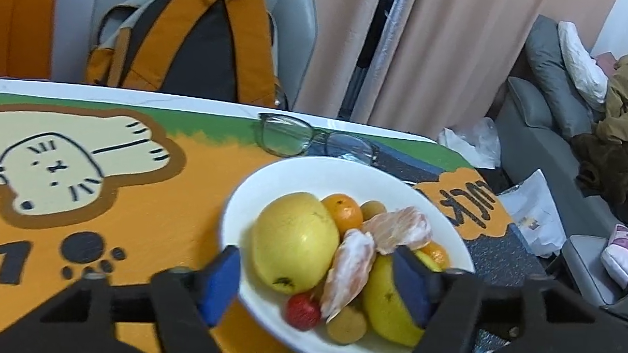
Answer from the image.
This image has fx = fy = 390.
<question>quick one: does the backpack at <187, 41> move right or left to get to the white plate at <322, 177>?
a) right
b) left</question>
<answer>a</answer>
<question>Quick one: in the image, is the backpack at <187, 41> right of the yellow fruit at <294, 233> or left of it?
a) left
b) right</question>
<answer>a</answer>
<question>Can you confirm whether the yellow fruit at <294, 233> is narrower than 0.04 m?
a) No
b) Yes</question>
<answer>a</answer>
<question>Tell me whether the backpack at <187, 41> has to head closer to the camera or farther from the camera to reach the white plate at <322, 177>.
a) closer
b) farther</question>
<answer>a</answer>
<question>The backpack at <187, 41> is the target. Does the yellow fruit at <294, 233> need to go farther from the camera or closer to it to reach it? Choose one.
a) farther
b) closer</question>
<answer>a</answer>
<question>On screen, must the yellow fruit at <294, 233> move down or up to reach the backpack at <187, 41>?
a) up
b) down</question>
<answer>a</answer>
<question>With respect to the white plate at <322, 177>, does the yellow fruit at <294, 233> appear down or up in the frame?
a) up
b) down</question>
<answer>b</answer>
